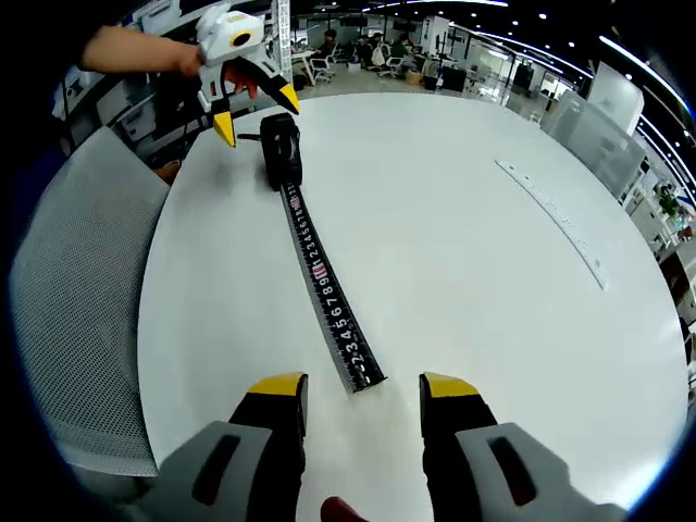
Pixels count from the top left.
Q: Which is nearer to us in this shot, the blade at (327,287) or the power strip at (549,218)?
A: the blade
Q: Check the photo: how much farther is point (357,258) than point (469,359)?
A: Point (357,258) is farther by 5.1cm.
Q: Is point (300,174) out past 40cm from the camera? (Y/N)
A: N.
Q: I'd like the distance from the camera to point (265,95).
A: 78.0cm.
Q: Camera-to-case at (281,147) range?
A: 22.9cm from the camera.
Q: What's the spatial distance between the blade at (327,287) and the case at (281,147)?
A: 17.3cm or so.
